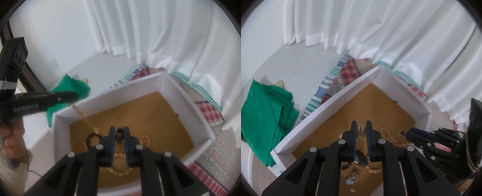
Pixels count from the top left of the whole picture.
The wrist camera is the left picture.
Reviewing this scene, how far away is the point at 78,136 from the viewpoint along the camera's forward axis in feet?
1.08

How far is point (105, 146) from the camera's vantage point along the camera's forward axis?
81 mm

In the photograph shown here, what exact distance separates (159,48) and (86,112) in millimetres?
460

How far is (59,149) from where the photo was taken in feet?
0.78

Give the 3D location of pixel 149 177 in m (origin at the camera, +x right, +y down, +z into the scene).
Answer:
(0.019, 0.047, 0.043)

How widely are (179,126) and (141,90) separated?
201 millimetres

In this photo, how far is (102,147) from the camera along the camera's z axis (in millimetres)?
75

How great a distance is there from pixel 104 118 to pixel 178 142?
28.5cm

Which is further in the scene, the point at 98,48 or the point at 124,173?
the point at 98,48

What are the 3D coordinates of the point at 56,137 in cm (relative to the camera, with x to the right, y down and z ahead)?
(-21.8, 11.6, 25.1)

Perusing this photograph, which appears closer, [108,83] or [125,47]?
[108,83]

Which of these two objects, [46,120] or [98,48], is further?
[46,120]

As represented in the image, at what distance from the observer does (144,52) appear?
478mm

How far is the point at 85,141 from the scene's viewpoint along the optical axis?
1.029ft

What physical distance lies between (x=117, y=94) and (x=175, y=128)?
242 millimetres

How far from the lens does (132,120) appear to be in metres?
0.33

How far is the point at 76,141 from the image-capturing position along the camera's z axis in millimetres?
321
